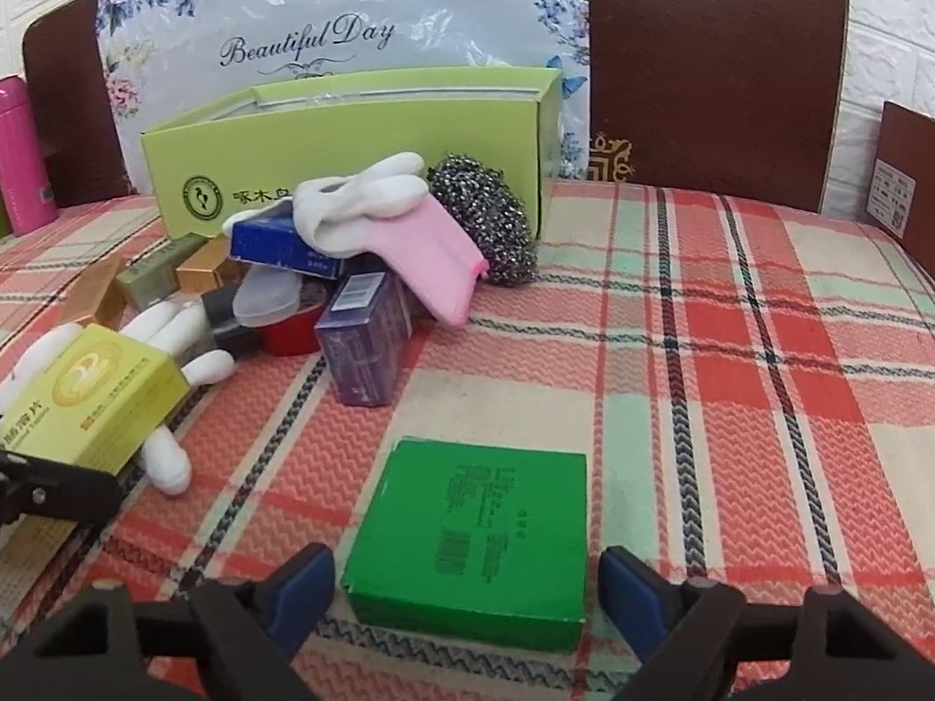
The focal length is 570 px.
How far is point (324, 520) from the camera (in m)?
0.182
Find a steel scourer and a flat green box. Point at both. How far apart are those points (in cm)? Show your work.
Steel scourer: pixel (482, 225), depth ≈ 27.5 cm
Flat green box: pixel (471, 532), depth ≈ 13.8 cm
Offset in the image plane ≈ 12.4 cm
Depth offset = 27.5 − 13.8 = 13.7 cm
Distance = √(offset in the image plane² + depth offset²) = √(12.4² + 13.7²) = 18.5 cm
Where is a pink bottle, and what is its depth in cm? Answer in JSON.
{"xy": [14, 149], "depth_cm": 44.1}
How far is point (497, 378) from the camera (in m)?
0.236
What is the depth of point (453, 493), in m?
0.148
